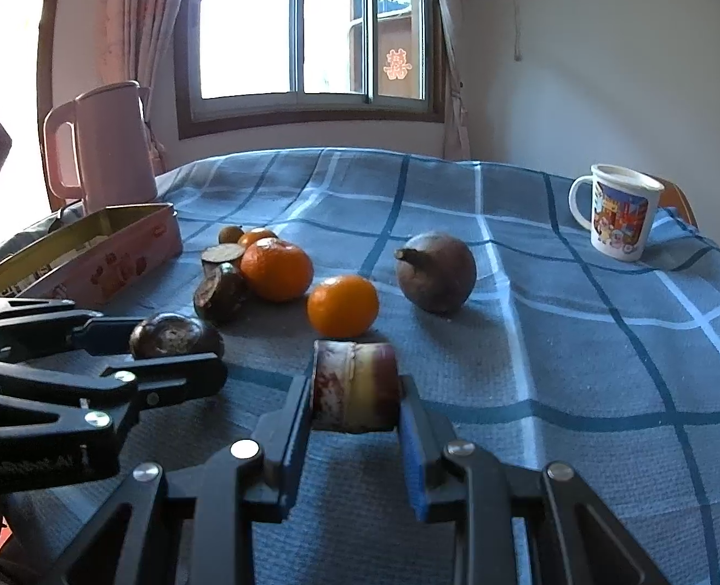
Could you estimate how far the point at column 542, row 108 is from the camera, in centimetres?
approx. 188.2 centimetres
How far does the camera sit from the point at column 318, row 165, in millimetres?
approx. 465 millimetres
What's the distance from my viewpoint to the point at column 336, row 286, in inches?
approx. 6.9 inches
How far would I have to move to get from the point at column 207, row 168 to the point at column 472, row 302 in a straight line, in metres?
approx. 0.488 metres
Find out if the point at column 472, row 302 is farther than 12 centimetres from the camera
yes
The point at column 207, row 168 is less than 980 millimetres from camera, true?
yes
